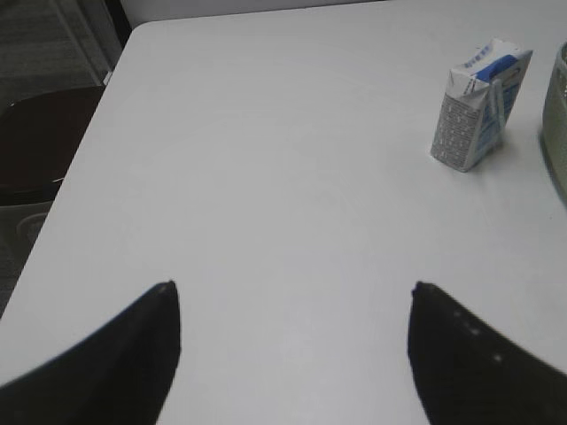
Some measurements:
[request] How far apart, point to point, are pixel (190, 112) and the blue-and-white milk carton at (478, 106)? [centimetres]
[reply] 30.5 centimeters
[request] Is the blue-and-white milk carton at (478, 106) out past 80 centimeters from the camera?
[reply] No.
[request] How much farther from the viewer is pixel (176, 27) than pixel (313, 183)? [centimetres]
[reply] 19.7 centimeters more distance.
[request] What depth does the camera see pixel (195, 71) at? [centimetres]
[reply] Roughly 55.3 centimeters.
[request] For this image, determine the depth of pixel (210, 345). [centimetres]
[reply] Its depth is about 32.8 centimeters.
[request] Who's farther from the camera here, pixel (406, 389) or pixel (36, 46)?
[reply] That would be pixel (36, 46).
